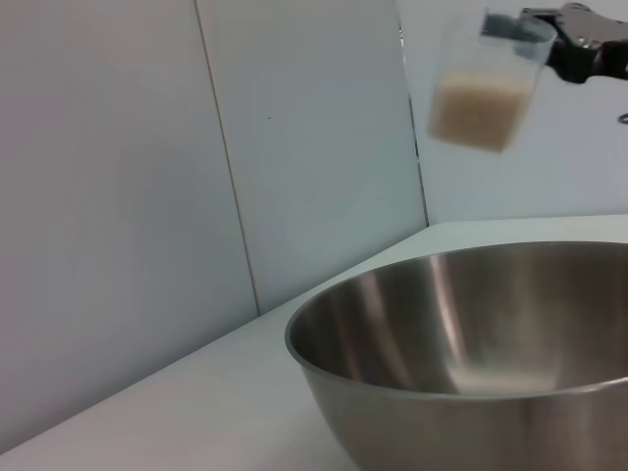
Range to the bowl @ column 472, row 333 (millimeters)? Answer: 400 millimeters
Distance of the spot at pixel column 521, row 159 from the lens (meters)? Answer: 0.802 meters
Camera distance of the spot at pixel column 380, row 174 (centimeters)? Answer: 82.5 centimeters
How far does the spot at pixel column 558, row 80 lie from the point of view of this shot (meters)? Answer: 0.742 meters
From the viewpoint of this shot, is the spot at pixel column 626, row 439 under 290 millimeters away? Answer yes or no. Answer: Yes
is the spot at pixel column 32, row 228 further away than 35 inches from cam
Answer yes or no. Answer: No
